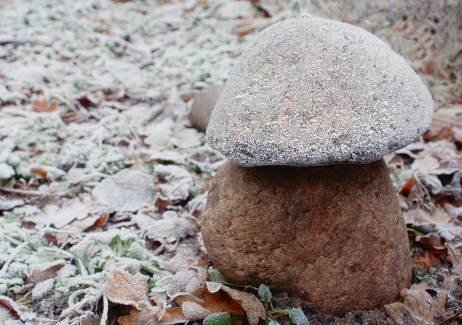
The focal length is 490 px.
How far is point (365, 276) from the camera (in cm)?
50.3
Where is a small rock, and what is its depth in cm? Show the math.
Location: (204, 107)
Edges: (195, 127), (214, 86)
Apparent span = sqrt((214 - 195)**2 + (127 - 86)**2) = 45 px
Physical span ~ 8.2 cm
Depth = focal length * physical span / apparent span = 490 * 8.2 / 45 = 89.3 cm
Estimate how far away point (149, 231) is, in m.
0.622
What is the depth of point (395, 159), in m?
0.787
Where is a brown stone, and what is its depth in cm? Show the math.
Location: (311, 233)
Edges: (206, 209), (408, 254)
Apparent span = sqrt((408 - 206)**2 + (254 - 209)**2) = 207 px
Physical span ~ 20.9 cm
Depth = focal length * physical span / apparent span = 490 * 20.9 / 207 = 49.5 cm
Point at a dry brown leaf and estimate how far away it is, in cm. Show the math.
Location: (211, 302)
Edges: (174, 296), (243, 309)
Apparent span = sqrt((243 - 174)**2 + (309 - 296)**2) = 70 px
Physical span ~ 7.2 cm
Depth = focal length * physical span / apparent span = 490 * 7.2 / 70 = 50.4 cm
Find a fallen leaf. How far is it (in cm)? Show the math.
Location: (125, 191)
Edges: (92, 194), (154, 188)
Apparent span = sqrt((154 - 92)**2 + (194 - 188)**2) = 62 px
Physical span ~ 9.0 cm
Depth = focal length * physical span / apparent span = 490 * 9.0 / 62 = 71.1 cm
